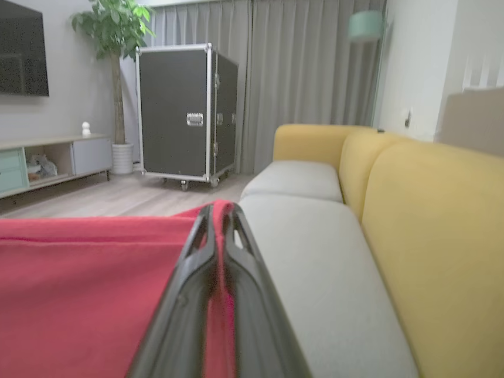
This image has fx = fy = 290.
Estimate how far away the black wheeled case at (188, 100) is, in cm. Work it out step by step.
True span: about 117.7 cm
Edge pixels: (186, 45), (191, 180)
Span in the image = sqrt((191 - 186)^2 + (180 - 45)^2) = 135 px
Distance from the camera = focal length * true span / span in the image = 290 * 117.7 / 135 = 252.8 cm
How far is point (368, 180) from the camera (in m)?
1.397
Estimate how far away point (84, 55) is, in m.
3.050
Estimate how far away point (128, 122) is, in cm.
363.3
